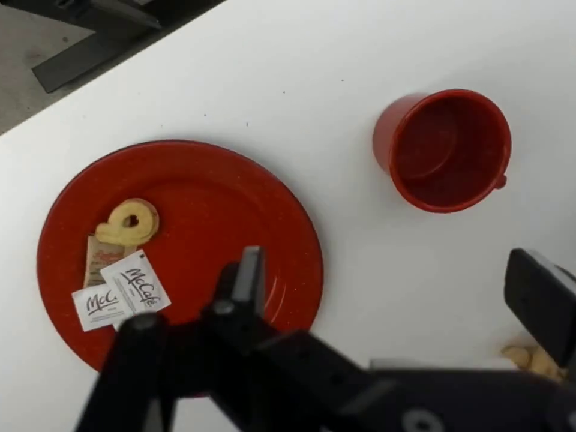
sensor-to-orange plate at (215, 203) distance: 16.2 in
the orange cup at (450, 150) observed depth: 16.0 in
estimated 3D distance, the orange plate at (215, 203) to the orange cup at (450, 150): 8.8 in
